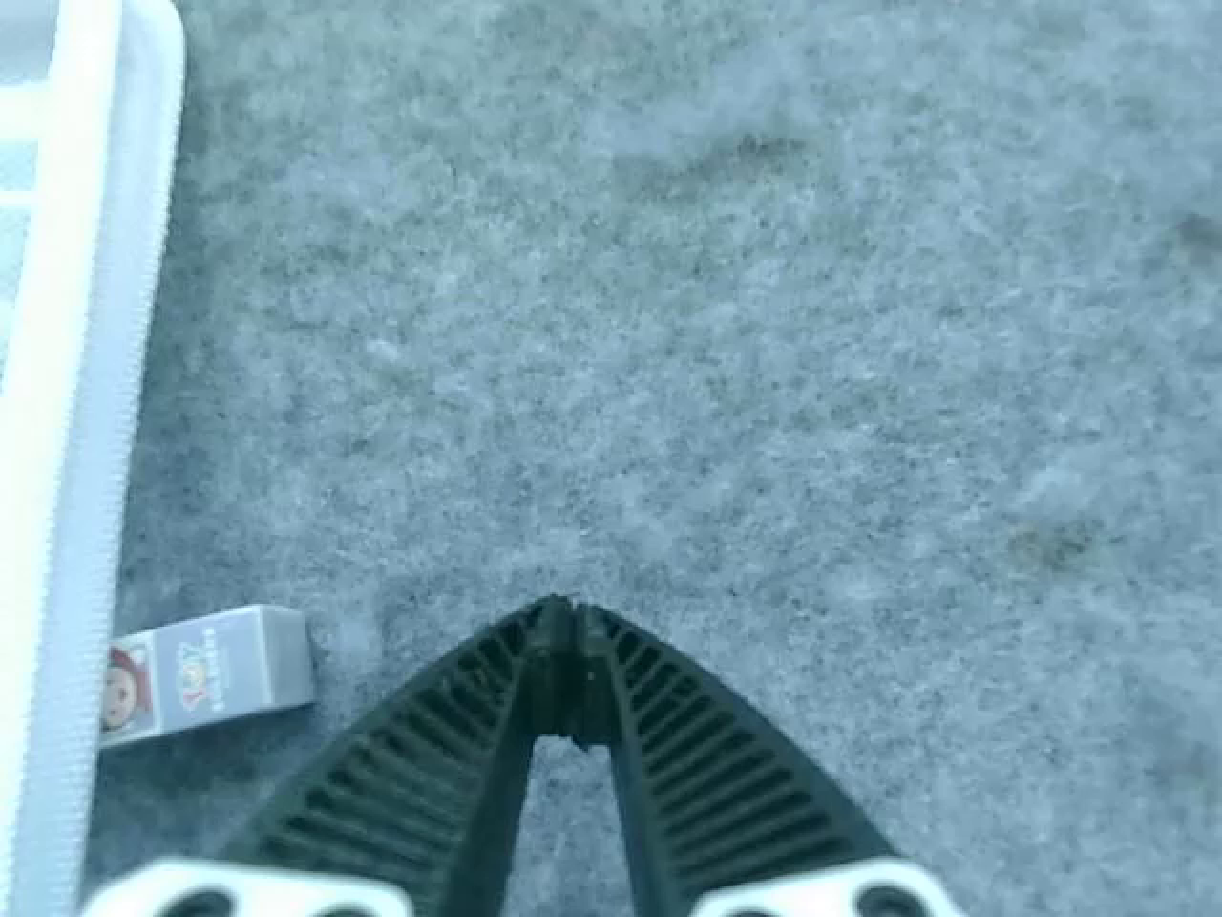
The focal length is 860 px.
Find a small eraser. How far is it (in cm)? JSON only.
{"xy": [201, 673], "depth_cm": 13.1}
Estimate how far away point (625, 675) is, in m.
0.112
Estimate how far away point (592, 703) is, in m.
0.116
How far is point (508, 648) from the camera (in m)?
0.117
